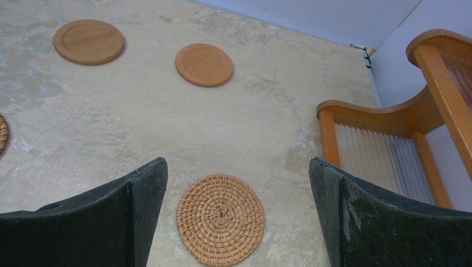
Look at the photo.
the woven coaster at 220,212 forward distance from tips along the tool axis - 2.1 cm
sideways move to the woven coaster at 220,212 - Left by 2.1 cm
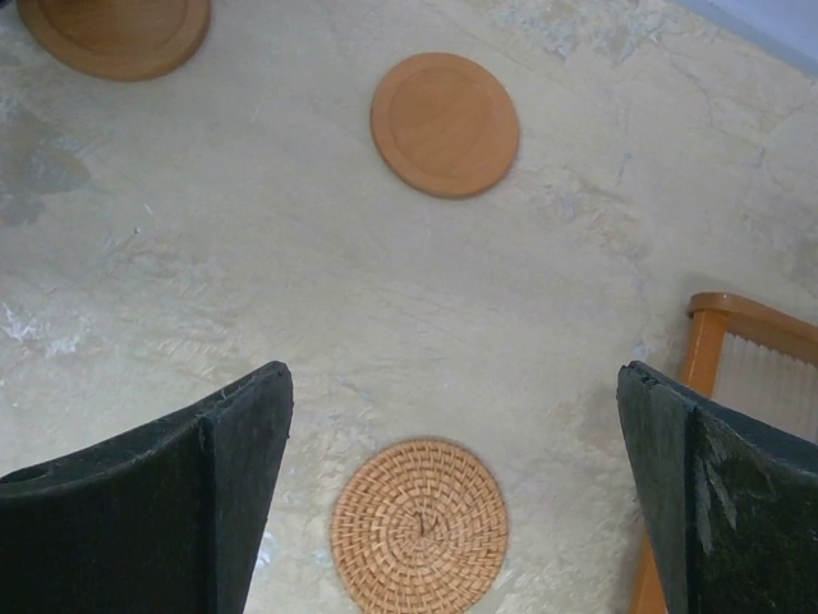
the wooden coaster at 444,115 forward distance from tips along the tool axis - 21.9 cm
sideways move to the woven coaster at 417,531 - Left by 2.2 cm
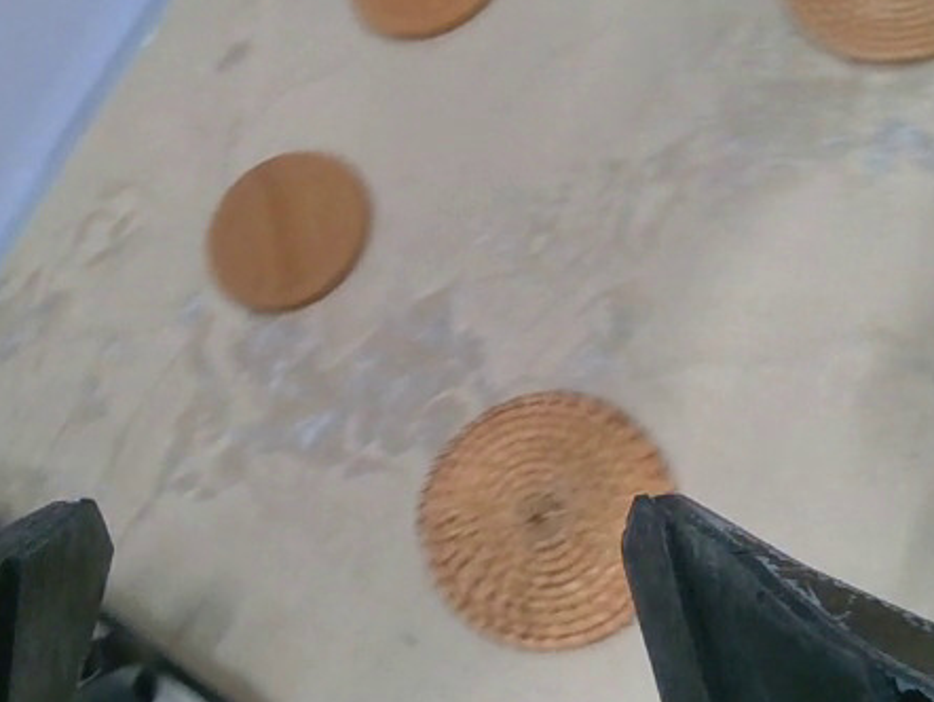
the woven coaster at 544,470 forward distance from tips along the tool axis - 14.5 cm
sideways move to the woven coaster at 544,470 - Right by 6.2 cm
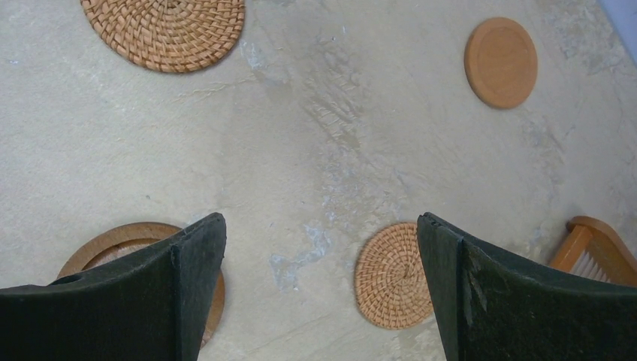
the ringed coaster at 127,238 forward distance from tips along the tool axis - 2.9 cm
sideways move to the ringed coaster at 127,238 - Left by 13.4 cm
